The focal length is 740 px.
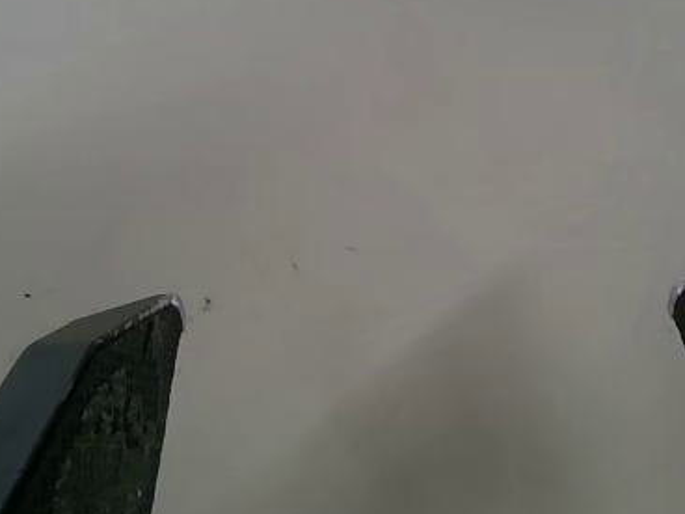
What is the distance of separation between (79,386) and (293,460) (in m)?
0.07

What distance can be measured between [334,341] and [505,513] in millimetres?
45

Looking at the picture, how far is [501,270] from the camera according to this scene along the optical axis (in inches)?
6.21

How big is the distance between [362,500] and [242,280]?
2.00 inches

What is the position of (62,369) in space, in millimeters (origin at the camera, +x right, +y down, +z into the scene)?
(-27, 11, 71)

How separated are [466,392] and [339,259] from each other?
0.127 ft

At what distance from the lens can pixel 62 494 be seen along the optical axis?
0.210 feet

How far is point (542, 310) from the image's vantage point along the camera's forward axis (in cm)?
15.2

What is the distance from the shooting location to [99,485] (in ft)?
0.24

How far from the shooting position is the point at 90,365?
72 mm

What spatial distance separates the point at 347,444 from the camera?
5.30 inches

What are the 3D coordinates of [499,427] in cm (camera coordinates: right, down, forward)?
(2.9, 3.2, 13.7)

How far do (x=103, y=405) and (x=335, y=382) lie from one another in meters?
0.07

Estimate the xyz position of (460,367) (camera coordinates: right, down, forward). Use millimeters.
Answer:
(23, 22, 145)

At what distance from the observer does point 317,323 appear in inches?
5.86

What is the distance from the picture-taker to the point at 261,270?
15.4 cm

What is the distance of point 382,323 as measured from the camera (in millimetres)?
150
